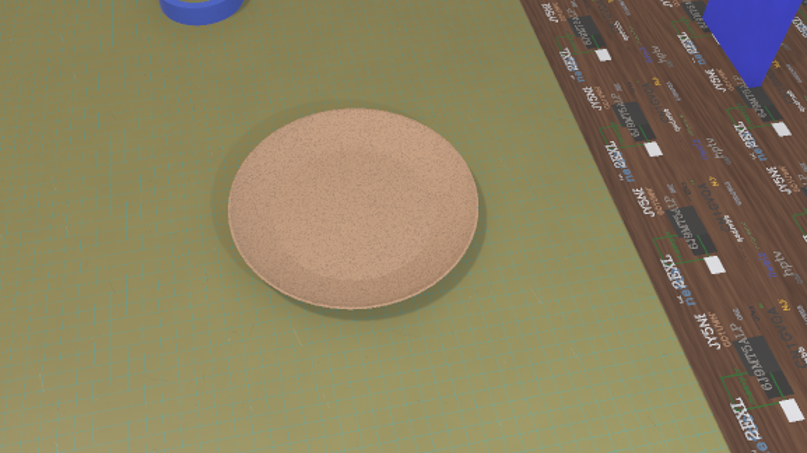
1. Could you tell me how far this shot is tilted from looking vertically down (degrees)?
35°
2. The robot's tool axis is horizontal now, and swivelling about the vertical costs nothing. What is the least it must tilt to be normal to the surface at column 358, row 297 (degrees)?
65°
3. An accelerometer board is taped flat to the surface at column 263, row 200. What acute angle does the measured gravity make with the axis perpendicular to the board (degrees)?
21°
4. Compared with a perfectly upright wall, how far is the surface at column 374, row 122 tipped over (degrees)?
62°
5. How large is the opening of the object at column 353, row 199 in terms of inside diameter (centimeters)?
21.5 cm
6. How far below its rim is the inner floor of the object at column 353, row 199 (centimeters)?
1.7 cm
